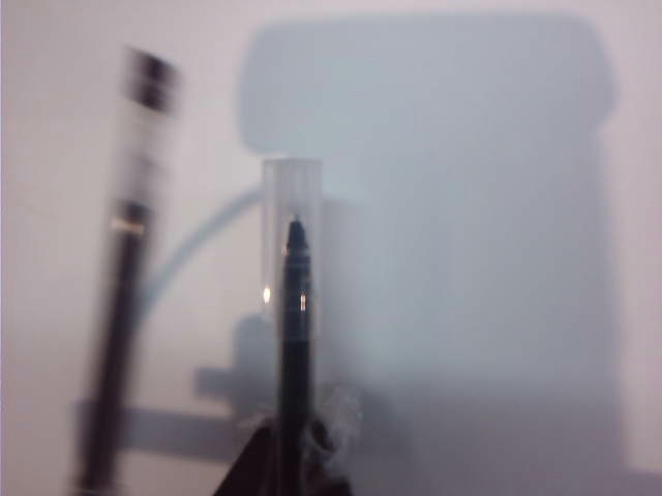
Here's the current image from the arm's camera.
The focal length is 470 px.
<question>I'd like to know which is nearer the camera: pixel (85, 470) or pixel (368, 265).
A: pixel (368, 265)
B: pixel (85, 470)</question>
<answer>A</answer>
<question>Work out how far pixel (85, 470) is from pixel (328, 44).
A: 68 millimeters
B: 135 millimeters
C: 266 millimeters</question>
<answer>B</answer>
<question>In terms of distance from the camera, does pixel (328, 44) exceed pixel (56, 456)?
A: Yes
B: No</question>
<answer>B</answer>
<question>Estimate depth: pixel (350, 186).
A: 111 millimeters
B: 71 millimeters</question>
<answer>A</answer>
